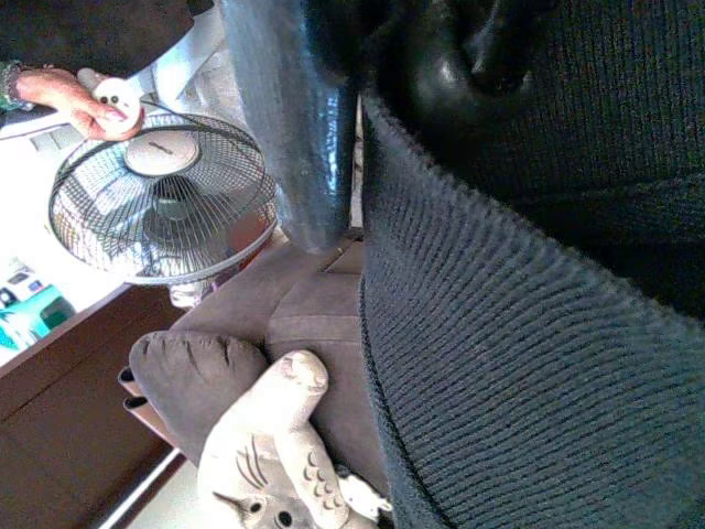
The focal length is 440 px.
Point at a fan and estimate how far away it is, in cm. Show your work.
Pixel: (167, 206)
Opposite edges: (135, 137), (193, 281)
Span in pixels = sqrt((193 - 135)**2 + (281 - 137)**2) = 155 px
True span ~ 20.1 cm
Distance from the camera = focal length * true span / span in pixels = 440 * 20.1 / 155 = 57.1 cm
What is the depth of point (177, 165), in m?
0.57
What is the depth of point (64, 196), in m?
0.58
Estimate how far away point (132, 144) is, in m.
0.56
